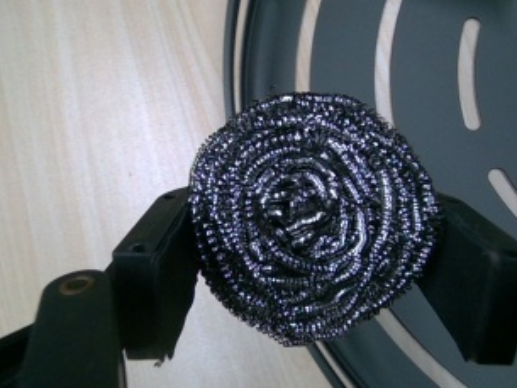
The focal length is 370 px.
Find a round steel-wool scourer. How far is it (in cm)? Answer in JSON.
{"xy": [317, 214], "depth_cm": 6.6}
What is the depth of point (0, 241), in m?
0.20
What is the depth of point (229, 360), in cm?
18.2
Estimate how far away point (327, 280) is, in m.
0.07
